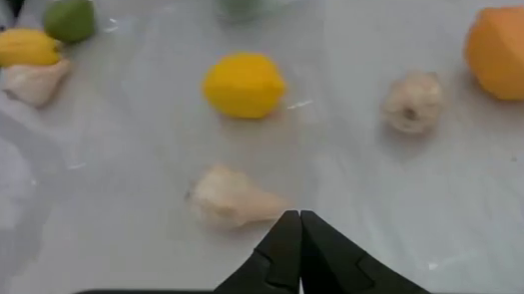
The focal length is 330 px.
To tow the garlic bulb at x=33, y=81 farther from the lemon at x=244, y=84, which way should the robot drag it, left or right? left
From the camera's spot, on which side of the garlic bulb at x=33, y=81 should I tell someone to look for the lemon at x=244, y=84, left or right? right
